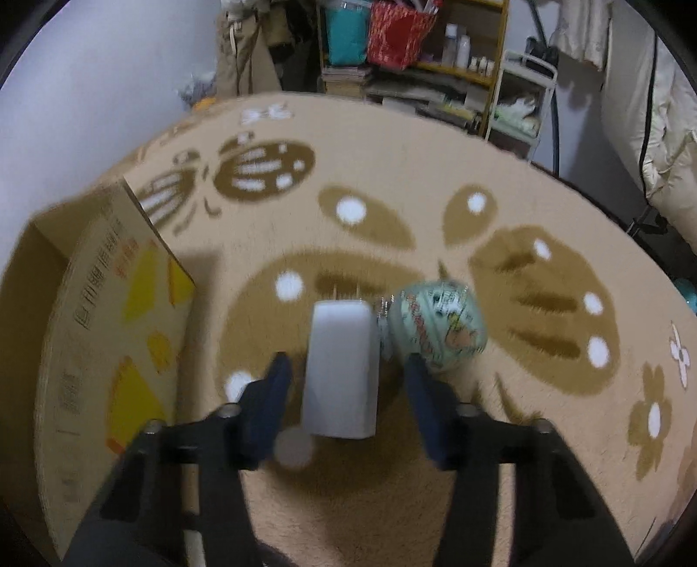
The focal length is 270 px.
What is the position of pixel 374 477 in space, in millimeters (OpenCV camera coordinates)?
(16, 106, 125)

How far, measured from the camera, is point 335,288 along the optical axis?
0.607 ft

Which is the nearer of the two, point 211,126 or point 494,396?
point 494,396

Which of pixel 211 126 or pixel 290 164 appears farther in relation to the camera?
pixel 211 126

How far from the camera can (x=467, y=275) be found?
18.8 cm

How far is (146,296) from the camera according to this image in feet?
0.401

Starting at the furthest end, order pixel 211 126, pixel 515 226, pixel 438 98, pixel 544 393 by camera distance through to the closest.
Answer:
pixel 438 98 → pixel 211 126 → pixel 515 226 → pixel 544 393

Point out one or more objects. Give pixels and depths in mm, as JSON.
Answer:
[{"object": "white plug adapter", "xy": [341, 370], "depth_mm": 114}, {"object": "pale green printed ball", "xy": [438, 327], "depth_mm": 144}]

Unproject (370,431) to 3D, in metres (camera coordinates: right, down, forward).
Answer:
(0.011, 0.064, 0.110)

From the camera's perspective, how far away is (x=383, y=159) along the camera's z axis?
0.864ft

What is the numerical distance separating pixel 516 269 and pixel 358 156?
19.6cm

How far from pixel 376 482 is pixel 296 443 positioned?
2.04 inches

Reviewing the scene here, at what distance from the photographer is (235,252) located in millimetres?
201

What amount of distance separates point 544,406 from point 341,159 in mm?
288

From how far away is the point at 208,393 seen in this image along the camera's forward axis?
0.148 m

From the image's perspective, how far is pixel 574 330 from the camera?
0.511 feet

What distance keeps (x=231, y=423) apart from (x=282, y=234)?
6.46 inches

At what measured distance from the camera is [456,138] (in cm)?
30.8
